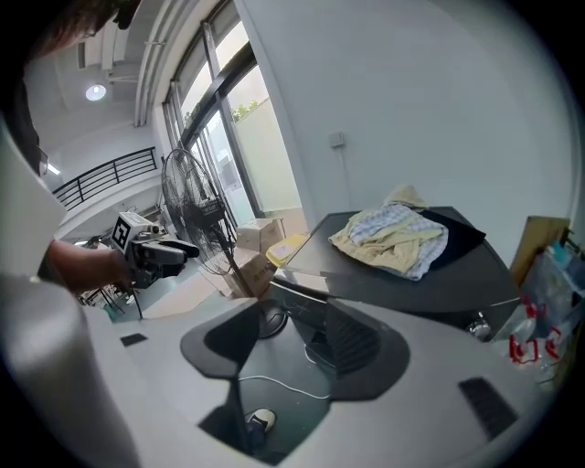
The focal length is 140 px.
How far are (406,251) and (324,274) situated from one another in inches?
7.87

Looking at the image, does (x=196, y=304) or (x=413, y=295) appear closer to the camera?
(x=413, y=295)

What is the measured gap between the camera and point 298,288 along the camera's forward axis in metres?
0.32

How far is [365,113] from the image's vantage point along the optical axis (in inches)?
22.30

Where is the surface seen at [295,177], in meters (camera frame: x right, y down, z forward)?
(0.021, -0.414, 0.997)

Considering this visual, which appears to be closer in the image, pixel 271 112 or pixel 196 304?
pixel 271 112

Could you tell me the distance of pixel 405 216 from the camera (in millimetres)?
331

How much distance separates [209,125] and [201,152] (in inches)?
21.95

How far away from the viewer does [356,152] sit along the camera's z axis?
703 millimetres

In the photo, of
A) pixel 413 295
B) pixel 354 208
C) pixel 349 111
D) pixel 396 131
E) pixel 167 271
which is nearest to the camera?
pixel 413 295

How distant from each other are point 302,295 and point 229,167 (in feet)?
6.97

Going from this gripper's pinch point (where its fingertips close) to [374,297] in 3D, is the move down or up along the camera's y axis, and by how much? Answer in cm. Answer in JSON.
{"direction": "down", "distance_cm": 6.9}

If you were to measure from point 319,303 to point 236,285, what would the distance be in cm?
120.5

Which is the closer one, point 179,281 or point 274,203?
point 274,203

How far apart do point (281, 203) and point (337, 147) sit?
1.03m

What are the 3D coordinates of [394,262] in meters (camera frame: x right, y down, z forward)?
(0.208, 0.062, 0.243)

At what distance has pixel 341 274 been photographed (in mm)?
309

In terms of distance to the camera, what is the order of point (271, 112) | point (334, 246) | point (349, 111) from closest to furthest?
point (334, 246) → point (349, 111) → point (271, 112)

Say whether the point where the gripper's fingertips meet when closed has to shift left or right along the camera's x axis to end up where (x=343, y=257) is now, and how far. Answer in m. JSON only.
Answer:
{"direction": "right", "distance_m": 0.146}

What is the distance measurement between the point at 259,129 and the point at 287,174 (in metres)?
0.63

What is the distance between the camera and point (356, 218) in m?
0.46

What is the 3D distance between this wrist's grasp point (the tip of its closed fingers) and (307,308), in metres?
0.24

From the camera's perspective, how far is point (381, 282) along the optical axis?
9.70 inches

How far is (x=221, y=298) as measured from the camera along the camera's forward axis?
60.76 inches

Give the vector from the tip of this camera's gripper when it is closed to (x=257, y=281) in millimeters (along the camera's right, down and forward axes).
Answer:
(-360, 455, 1243)

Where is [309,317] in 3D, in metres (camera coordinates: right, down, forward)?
(0.042, 0.215, 0.315)

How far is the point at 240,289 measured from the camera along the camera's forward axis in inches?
47.40
